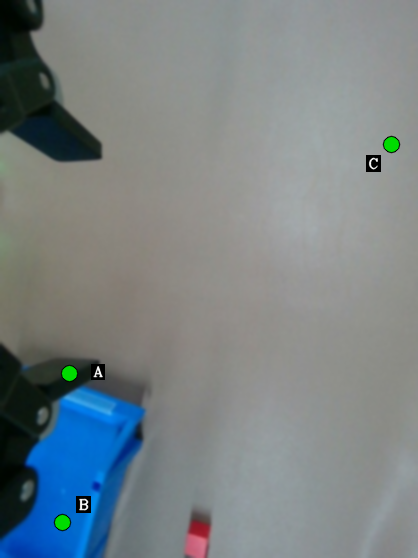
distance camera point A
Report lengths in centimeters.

12.4 cm

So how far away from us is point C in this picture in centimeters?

56.4 cm

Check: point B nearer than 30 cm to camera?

no

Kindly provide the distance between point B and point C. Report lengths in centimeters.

88.5 cm

